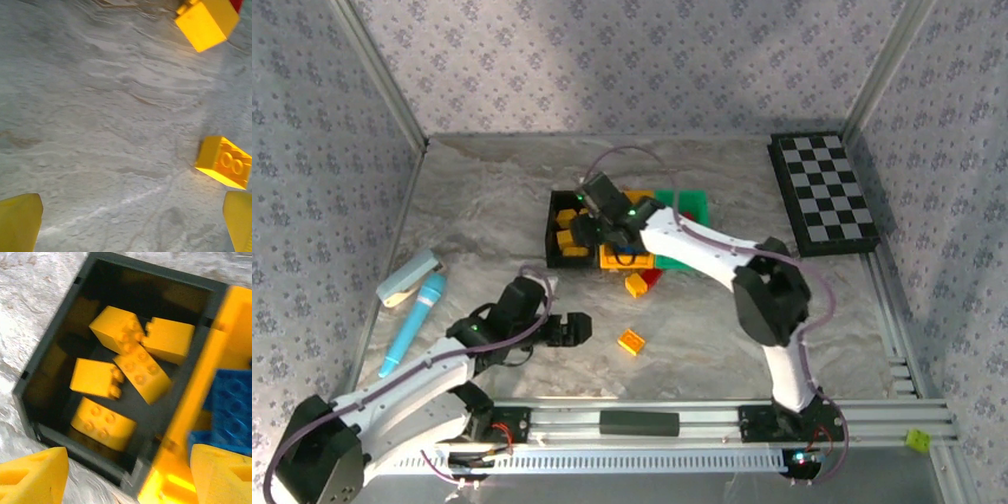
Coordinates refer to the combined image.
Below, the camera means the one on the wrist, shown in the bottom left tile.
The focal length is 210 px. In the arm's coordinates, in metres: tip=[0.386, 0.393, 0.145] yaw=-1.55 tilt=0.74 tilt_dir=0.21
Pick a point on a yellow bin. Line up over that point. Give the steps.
Yellow bin: pixel (194, 394)
Spot straight below the gripper: (140, 450)
Gap right in the image ≈ 0.038 m
Gap up in the image ≈ 0.034 m
Image right, in the arm's axes = (cos(yaw), sin(yaw)) = (cos(-1.55), sin(-1.55)) = (0.021, -1.000)
Image up, in the arm's axes = (-sin(yaw), cos(yaw)) = (1.000, 0.021)
Move = gap right * image right + gap up * image up = 0.038 * (0.021, -1.000) + 0.034 * (1.000, 0.021) = (0.035, -0.037) m
Target = tip + move = (0.386, 0.393) + (0.035, -0.037) = (0.421, 0.356) m
Distance to move = sqrt(0.035^2 + (-0.037)^2) = 0.051 m
Lined up to begin with (within 0.02 m)? 0.051 >= 0.02, so no
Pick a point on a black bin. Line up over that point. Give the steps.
Black bin: pixel (84, 454)
Spot straight below the gripper: (140, 450)
Gap right in the image ≈ -0.052 m
Gap up in the image ≈ -0.006 m
Image right, in the arm's axes = (cos(yaw), sin(yaw)) = (cos(-1.55), sin(-1.55)) = (0.021, -1.000)
Image up, in the arm's axes = (-sin(yaw), cos(yaw)) = (1.000, 0.021)
Move = gap right * image right + gap up * image up = -0.052 * (0.021, -1.000) + (-0.006) * (1.000, 0.021) = (-0.007, 0.052) m
Target = tip + move = (0.386, 0.393) + (-0.007, 0.052) = (0.379, 0.445) m
Distance to move = sqrt((-0.007)^2 + 0.052^2) = 0.052 m
Lined up to begin with (within 0.02 m)? 0.052 >= 0.02, so no
